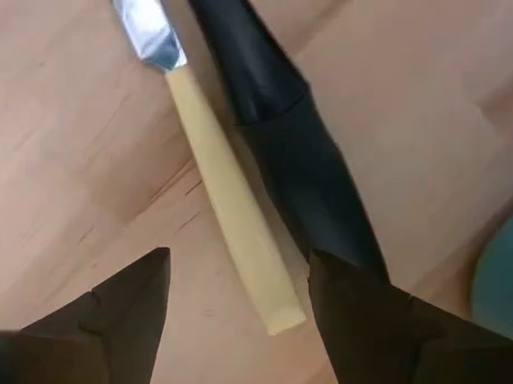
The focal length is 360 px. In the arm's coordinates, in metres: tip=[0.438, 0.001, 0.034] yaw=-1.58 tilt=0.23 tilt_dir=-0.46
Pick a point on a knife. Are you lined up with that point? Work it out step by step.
Knife: pixel (231, 222)
Going straight down, the gripper lands at: (227, 233)
Offset right in the picture ≈ 0.001 m
Offset up in the picture ≈ 0.004 m
Picture right, in the arm's axes = (cos(yaw), sin(yaw)) = (cos(-1.58), sin(-1.58)) = (-0.009, -1.000)
Picture up, in the arm's axes = (-sin(yaw), cos(yaw)) = (1.000, -0.009)
Move = offset right × picture right + offset up × picture up = 0.001 × (-0.009, -1.000) + 0.004 × (1.000, -0.009) = (0.004, -0.001) m
Target = tip + move = (0.438, 0.001) + (0.004, -0.001) = (0.442, 0.000) m
Length of the move = √(0.004² + (-0.001)²) = 0.004 m
Lined up (within 0.02 m)? 0.004 < 0.02, so yes
